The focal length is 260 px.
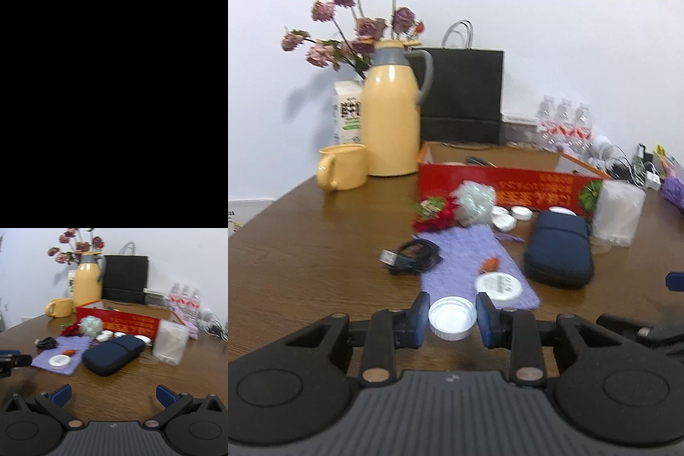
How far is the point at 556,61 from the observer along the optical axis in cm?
65.8

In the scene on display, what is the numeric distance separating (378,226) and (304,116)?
2.216ft

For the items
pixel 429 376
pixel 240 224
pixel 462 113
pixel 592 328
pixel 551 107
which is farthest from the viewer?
pixel 240 224

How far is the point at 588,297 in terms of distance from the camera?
0.727ft

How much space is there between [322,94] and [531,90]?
66.7cm

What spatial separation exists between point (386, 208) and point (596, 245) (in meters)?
0.31

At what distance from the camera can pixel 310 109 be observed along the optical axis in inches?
28.03

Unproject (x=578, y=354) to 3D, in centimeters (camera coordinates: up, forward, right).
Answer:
(-3.8, 6.6, 3.7)

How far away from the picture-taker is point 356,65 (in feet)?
1.83

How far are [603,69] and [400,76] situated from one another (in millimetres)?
668

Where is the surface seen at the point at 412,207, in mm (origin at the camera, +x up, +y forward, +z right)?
(32, 399, -67)

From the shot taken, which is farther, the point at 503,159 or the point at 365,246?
the point at 503,159

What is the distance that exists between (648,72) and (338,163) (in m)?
1.05

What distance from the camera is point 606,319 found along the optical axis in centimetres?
15.0

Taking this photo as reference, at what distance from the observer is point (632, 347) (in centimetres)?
6.2

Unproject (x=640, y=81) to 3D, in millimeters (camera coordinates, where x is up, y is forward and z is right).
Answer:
(533, 657, 665)

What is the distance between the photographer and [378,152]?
0.53 metres

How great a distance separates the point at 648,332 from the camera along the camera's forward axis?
107mm

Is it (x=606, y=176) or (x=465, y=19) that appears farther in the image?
(x=465, y=19)

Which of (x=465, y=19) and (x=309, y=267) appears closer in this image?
(x=309, y=267)

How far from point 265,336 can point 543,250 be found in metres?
0.27

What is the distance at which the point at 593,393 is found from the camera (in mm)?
47

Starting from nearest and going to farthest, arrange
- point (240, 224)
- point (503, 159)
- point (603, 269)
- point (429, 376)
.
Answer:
point (429, 376) < point (603, 269) < point (503, 159) < point (240, 224)
